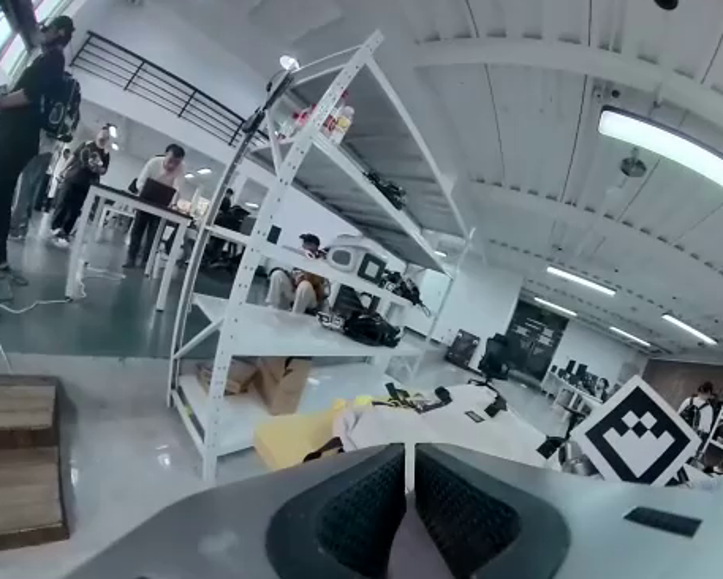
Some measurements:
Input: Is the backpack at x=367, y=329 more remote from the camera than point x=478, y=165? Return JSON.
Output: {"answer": false}
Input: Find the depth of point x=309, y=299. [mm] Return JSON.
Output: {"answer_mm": 2638}
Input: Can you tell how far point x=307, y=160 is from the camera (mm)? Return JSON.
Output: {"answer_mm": 1042}
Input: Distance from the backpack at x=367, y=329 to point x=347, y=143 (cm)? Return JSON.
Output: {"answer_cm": 133.1}
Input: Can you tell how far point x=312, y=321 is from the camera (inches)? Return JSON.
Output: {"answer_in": 63.9}
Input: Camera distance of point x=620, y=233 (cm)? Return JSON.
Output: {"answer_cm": 191.0}
